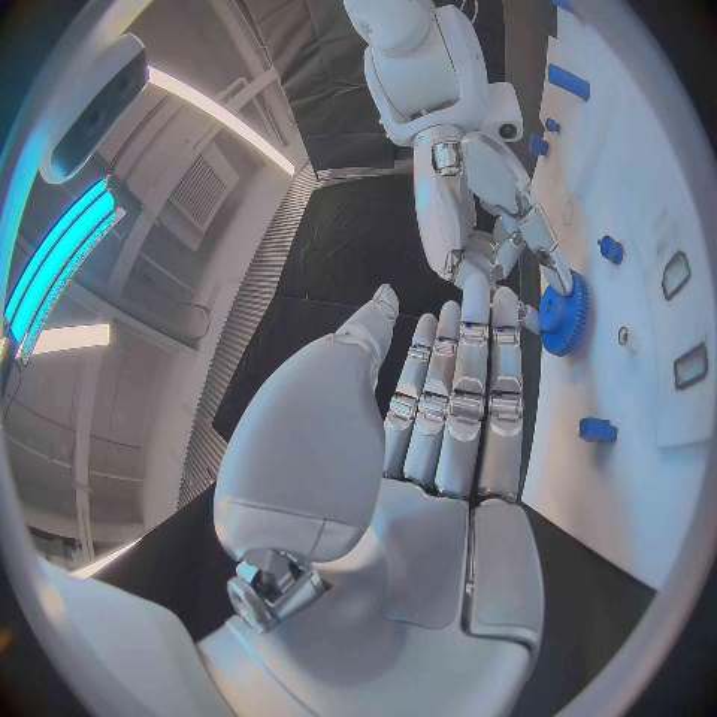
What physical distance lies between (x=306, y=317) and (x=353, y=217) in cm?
53.4

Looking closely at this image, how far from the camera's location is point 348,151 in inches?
40.80

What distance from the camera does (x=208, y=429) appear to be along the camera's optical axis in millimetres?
1149

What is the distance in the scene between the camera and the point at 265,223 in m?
1.536

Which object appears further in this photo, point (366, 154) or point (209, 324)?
point (209, 324)

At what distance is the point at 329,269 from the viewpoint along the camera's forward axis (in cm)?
101.8

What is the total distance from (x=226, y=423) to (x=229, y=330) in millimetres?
616

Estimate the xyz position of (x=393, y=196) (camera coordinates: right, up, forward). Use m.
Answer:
(0.179, 0.732, 0.968)

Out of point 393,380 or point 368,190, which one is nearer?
point 393,380

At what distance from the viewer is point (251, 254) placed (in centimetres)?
149.2

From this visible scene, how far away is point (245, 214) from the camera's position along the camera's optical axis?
1674 millimetres

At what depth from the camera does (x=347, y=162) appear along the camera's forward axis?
43.36 inches

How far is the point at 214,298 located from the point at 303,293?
1.107 meters

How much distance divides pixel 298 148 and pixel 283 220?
3.492 feet

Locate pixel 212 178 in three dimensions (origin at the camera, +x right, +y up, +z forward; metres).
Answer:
(-1.500, 1.481, 1.391)

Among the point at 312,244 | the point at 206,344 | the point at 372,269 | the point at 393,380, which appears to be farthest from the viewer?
the point at 206,344

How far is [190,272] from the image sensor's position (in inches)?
60.01

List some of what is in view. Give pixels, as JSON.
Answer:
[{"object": "gear", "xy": [566, 315]}]
